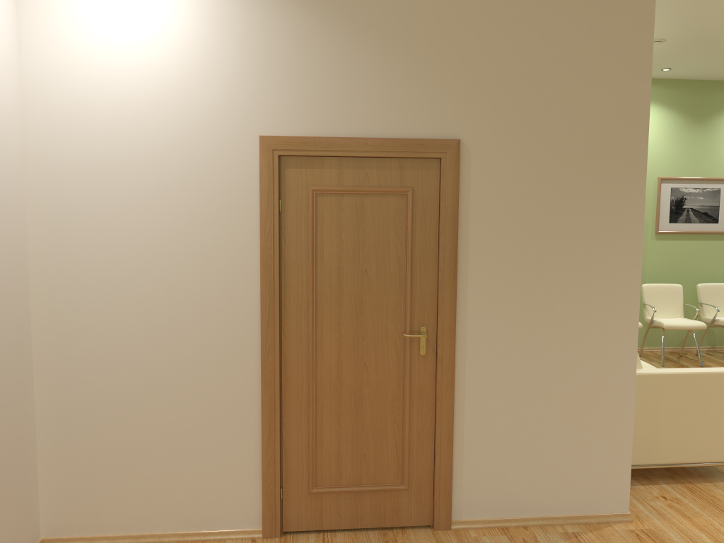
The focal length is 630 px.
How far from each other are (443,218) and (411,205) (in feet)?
0.59

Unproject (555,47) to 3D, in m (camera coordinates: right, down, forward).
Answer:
(1.01, -1.16, 3.26)

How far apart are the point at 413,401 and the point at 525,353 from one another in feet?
2.19

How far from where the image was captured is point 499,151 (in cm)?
329

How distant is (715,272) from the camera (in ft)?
25.8

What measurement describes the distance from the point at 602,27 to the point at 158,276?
2.63 meters

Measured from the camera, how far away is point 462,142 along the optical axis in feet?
10.7

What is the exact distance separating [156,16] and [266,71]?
0.58 metres

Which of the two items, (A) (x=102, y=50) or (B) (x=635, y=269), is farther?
(B) (x=635, y=269)

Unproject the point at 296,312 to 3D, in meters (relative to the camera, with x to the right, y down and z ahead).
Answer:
(-0.34, 0.21, 3.27)

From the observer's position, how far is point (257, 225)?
10.5ft

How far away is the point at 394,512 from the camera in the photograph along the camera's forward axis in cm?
344

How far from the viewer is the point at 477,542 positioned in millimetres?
3329

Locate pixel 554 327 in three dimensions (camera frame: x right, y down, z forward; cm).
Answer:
(105, 30, 342)

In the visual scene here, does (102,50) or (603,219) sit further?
(603,219)

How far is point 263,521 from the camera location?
3.34 meters

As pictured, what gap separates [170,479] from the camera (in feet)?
10.8

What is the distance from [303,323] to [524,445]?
1400mm

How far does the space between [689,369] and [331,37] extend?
304cm

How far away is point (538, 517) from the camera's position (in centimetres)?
351
